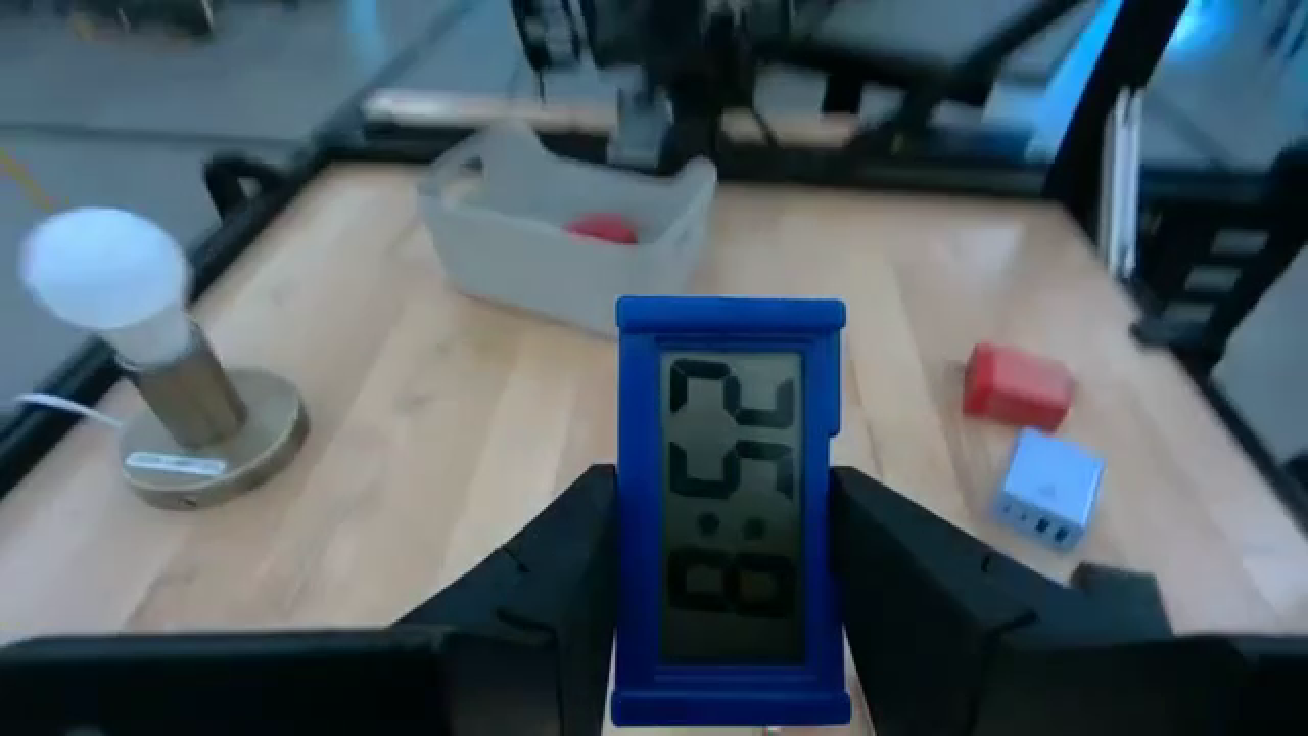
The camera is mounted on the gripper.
**Question:** What's the distance from my viewpoint to the red adapter at column 1018, row 385?
**Answer:** 0.417 m

**Question:** How much is the width of the grey digit display?
**Answer:** 0.020 m

**Question:** Estimate the physical length of the grey digit display from the picture.
**Answer:** 0.046 m

